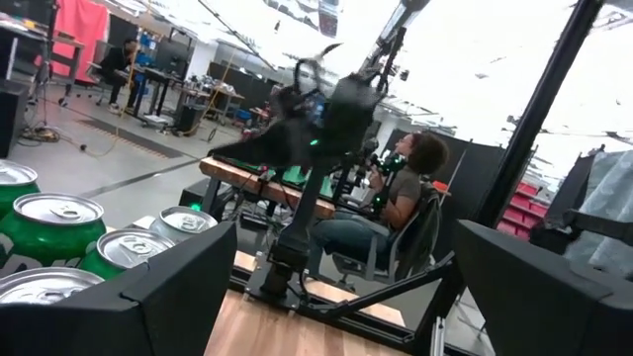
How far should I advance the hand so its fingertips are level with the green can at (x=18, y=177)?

14.7cm

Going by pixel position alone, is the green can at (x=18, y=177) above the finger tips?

yes

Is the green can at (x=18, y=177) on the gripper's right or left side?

left

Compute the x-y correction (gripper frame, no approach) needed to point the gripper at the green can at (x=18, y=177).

25.6cm left / 3.1cm down

